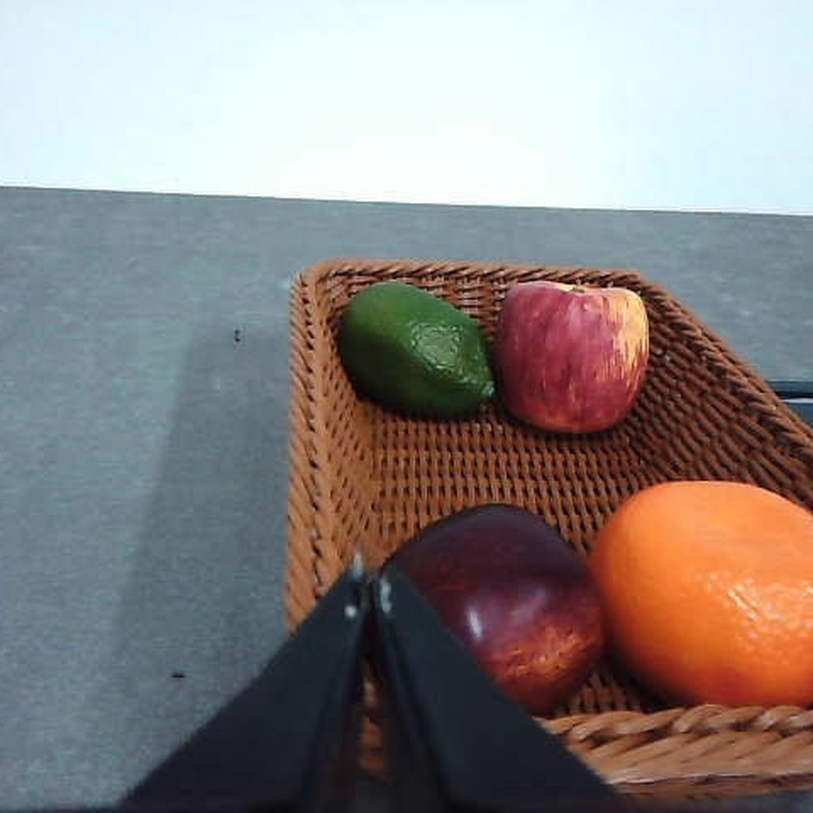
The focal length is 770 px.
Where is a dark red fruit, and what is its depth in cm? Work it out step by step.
Pixel: (508, 600)
Edge pixels: (450, 517), (586, 677)
Apparent span = √((586 - 450)² + (677 - 517)²) = 210 px
Physical span ≈ 5.6 cm
Distance = focal length × physical span / apparent span = 770 × 5.6 / 210 = 20.5 cm
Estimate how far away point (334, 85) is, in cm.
65.8
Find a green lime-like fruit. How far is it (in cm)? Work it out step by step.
Pixel: (415, 351)
Edge pixels: (343, 316), (491, 391)
Apparent span = √((491 - 343)² + (391 - 316)²) = 166 px
Physical span ≈ 7.9 cm
Distance = focal length × physical span / apparent span = 770 × 7.9 / 166 = 36.6 cm
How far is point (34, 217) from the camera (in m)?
0.626
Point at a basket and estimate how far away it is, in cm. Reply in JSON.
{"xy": [324, 441], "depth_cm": 26.3}
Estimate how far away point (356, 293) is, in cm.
40.8
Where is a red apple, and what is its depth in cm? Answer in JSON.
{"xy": [575, 354], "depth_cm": 33.7}
